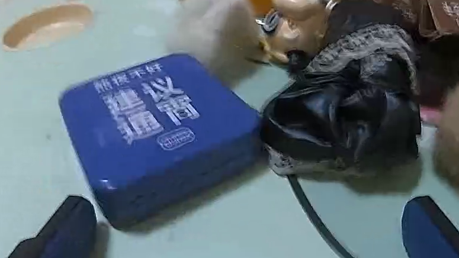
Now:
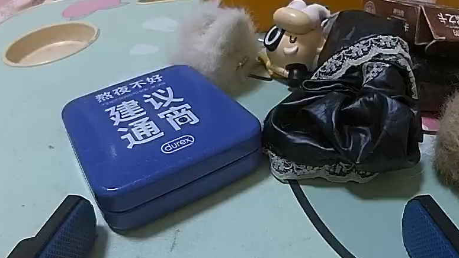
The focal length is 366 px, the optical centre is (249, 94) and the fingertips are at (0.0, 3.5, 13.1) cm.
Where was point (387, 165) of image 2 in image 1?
[385, 160]
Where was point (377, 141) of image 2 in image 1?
[375, 138]
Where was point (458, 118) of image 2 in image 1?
[458, 113]
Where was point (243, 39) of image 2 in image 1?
[241, 25]
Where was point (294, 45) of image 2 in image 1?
[294, 31]
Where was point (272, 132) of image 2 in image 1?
[270, 127]
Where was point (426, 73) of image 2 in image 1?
[428, 62]
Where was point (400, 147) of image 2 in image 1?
[398, 142]
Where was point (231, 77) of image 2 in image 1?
[229, 62]
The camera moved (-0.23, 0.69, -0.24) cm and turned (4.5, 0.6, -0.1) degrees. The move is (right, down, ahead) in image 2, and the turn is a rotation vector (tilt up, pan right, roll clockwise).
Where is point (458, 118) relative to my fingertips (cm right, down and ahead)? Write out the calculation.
Match in image 1: (458, 113)
Lens distortion: significant, but it mostly cancels in the depth
Corrected for the turn = (458, 113) rotated by (-4.5, -0.6, 0.1) degrees = (454, 142)
Parallax in y = 142 - 118 = 24 px
Pixels from centre = 142 - 94 = 48 px
Depth = (focal length * move down - pixels from centre * move ahead) / parallax = (366 * 0.69 - 48 * (-0.24)) / 24 = (252.54 - (-11.52)) / 24 = 264.06 / 24 = 11.0 cm
Right of the camera ≈ 7.1 cm
Down from the camera ≈ 0.8 cm
Offset = (right, down, depth) - fingertips = (7.1, 0.8, 11.0) - (0.0, 3.5, 13.1) = (7.1, -2.7, -2.1) cm
Is that point where the fingertips would close? no
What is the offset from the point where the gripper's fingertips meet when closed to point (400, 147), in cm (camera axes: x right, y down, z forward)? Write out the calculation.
Match in image 1: (398, 142)
Lens distortion: significant, but it mostly cancels in the depth
Corrected for the turn = (398, 142) rotated by (-4.5, -0.6, 0.1) degrees = (395, 172)
Parallax in y = 172 - 147 = 25 px
Pixels from centre = 172 - 94 = 78 px
Depth = (focal length * move down - pixels from centre * move ahead) / parallax = (366 * 0.69 - 78 * (-0.24)) / 25 = (252.54 - (-18.72)) / 25 = 271.26 / 25 = 10.9 cm
Right of the camera ≈ 4.8 cm
Down from the camera ≈ 1.7 cm
Offset = (right, down, depth) - fingertips = (4.8, 1.7, 10.9) - (0.0, 3.5, 13.1) = (4.8, -1.8, -2.2) cm
Is that point where the fingertips would close? no
